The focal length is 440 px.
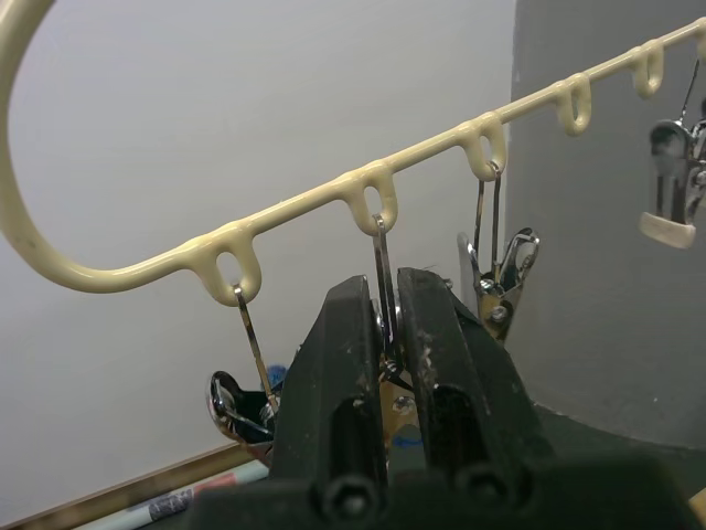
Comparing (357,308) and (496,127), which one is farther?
(496,127)

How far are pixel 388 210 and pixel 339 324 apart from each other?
50mm

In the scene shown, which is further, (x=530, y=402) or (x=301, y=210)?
(x=301, y=210)

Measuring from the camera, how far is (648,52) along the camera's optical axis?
148 millimetres

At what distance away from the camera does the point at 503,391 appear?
6.7 centimetres

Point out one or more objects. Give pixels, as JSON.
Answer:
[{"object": "dark metal clip", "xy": [380, 332]}]

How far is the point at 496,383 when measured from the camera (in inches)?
2.67

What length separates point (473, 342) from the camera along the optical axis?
0.07m

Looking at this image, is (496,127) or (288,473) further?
(496,127)

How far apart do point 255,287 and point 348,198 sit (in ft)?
0.12

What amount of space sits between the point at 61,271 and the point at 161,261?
0.02m

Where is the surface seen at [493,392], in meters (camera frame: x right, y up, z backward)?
(0.021, -0.019, -0.066)

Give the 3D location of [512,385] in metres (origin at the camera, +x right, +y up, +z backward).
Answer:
(0.025, -0.019, -0.069)

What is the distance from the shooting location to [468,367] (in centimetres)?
6.8

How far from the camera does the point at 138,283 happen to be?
111 mm

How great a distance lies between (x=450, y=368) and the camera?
0.221ft

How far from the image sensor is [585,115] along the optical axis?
0.14 meters
